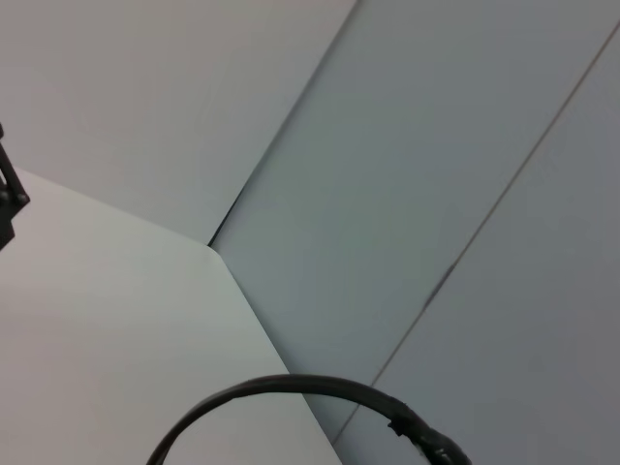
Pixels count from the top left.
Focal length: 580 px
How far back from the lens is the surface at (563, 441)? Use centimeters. 40.7
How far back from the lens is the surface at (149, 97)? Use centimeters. 72.2
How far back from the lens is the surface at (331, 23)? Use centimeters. 76.7
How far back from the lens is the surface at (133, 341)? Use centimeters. 51.3
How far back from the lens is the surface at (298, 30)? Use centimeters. 75.4
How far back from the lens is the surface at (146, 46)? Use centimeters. 69.2
